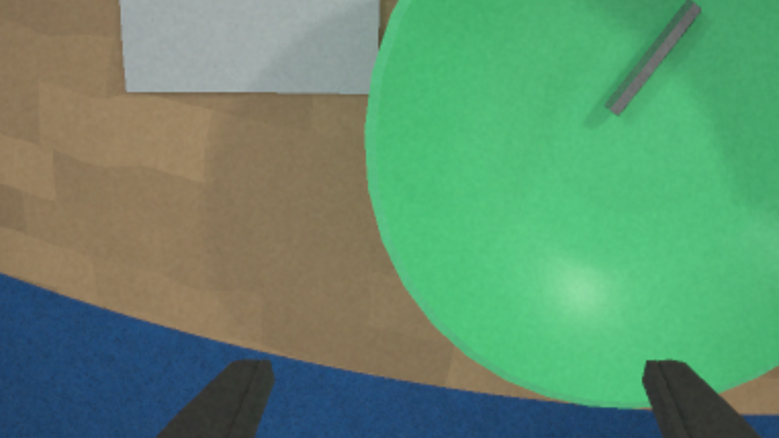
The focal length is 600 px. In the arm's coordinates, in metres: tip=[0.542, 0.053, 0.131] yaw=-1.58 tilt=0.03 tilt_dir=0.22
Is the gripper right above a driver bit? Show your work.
Driver bit: pixel (653, 58)
Spot straight below the gripper: (460, 197)
Offset right in the picture ≈ 0.066 m
Offset up in the picture ≈ 0.047 m
Picture right, in the arm's axes = (cos(yaw), sin(yaw)) = (cos(-1.58), sin(-1.58)) = (-0.009, -1.000)
Picture up, in the arm's axes = (-sin(yaw), cos(yaw)) = (1.000, -0.009)
Move = offset right × picture right + offset up × picture up = 0.066 × (-0.009, -1.000) + 0.047 × (1.000, -0.009) = (0.046, -0.066) m
New position = tip + move = (0.542, 0.053) + (0.046, -0.066) = (0.588, -0.013) m
Length of the move = √(0.046² + (-0.066)²) = 0.080 m
Lined up (within 0.02 m)? 0.080 ≥ 0.02, so no
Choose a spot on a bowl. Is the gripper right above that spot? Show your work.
Bowl: pixel (706, 150)
Spot straight below the gripper: (460, 197)
Offset right in the picture ≈ 0.093 m
Offset up in the picture ≈ 0.012 m
Picture right, in the arm's axes = (cos(yaw), sin(yaw)) = (cos(-1.58), sin(-1.58)) = (-0.009, -1.000)
Picture up, in the arm's axes = (-sin(yaw), cos(yaw)) = (1.000, -0.009)
Move = offset right × picture right + offset up × picture up = 0.093 × (-0.009, -1.000) + 0.012 × (1.000, -0.009) = (0.011, -0.093) m
New position = tip + move = (0.542, 0.053) + (0.011, -0.093) = (0.553, -0.040) m
Length of the move = √(0.011² + (-0.093)²) = 0.094 m
Lined up (within 0.02 m)? 0.094 ≥ 0.02, so no
